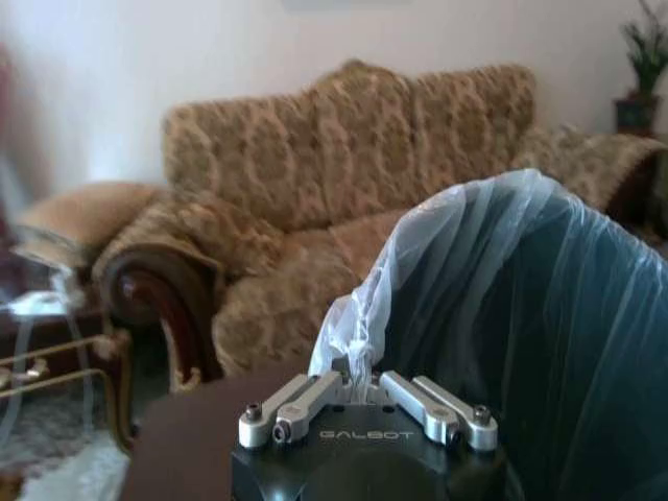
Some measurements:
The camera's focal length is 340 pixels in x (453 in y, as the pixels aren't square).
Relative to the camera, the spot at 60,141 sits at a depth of 169.6 cm.
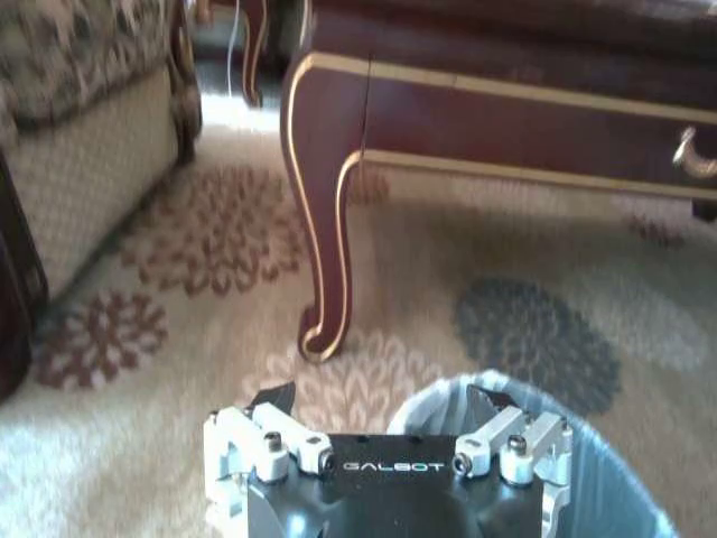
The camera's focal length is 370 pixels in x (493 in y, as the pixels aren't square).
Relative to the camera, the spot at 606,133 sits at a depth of 54.6 cm.
